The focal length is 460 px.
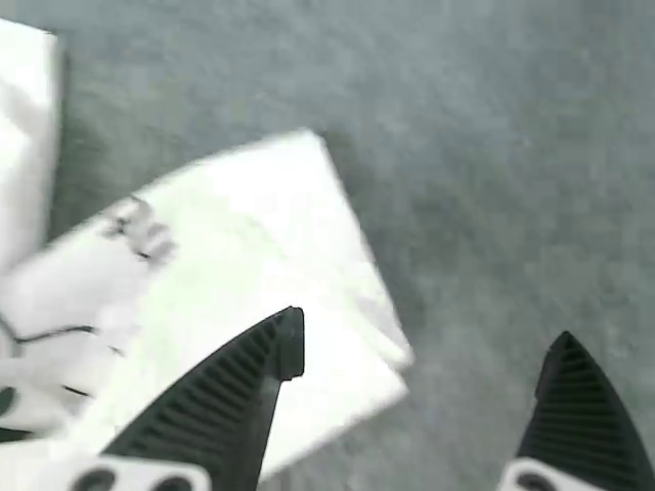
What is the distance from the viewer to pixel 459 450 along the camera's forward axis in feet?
0.66

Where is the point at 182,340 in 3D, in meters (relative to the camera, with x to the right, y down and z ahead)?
(-0.055, 0.040, 0.185)

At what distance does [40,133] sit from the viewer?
0.566ft

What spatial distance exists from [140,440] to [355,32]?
153 millimetres

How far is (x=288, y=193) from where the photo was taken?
0.587ft

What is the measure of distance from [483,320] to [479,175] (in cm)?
5.9

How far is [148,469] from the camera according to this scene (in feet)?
0.24

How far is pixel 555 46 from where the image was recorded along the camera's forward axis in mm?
176

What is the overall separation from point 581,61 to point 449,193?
0.07 m

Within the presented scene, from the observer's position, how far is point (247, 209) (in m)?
0.18

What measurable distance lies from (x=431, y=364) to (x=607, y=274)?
80 mm

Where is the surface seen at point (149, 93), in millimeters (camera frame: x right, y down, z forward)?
(-65, -55, 176)

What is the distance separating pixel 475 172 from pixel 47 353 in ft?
0.60

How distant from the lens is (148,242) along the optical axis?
7.06 inches

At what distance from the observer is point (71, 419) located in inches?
7.45

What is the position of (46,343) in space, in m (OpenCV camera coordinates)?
(-0.107, 0.040, 0.181)

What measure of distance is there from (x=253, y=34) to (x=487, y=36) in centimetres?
8.8

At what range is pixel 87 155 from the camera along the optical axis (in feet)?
0.59
